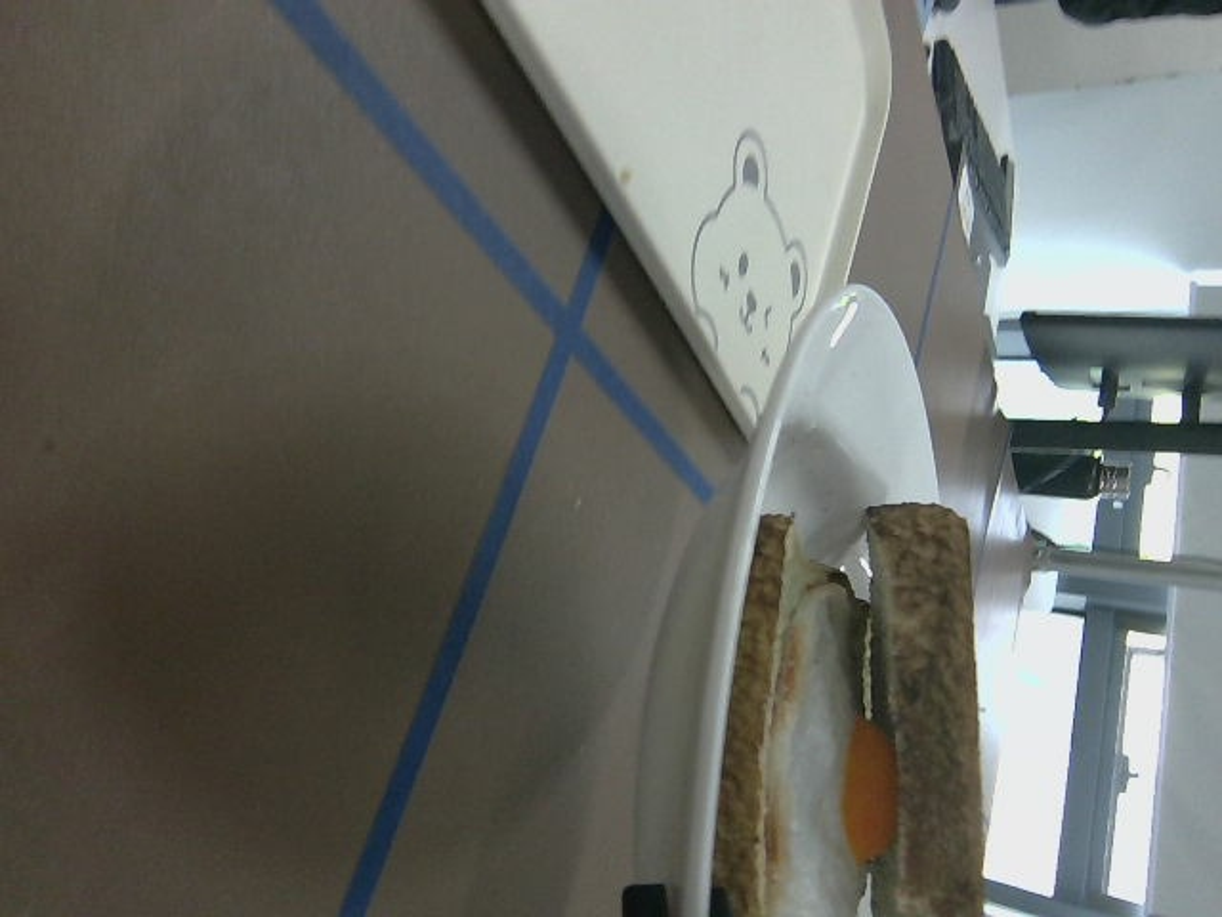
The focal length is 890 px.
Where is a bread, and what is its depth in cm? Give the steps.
Location: (923, 640)
Endpoints: (876, 711), (977, 710)
Size in pixels = √((977 - 876)² + (711 - 710)²) = 101 px
Actual size ≈ 1.9 cm
Distance = focal length × actual size / size in pixels = 890 × 1.9 / 101 = 16.7 cm
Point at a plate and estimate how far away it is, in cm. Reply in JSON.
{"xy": [842, 447], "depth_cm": 25.7}
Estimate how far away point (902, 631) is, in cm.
17.7
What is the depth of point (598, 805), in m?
0.325
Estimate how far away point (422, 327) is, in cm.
23.3
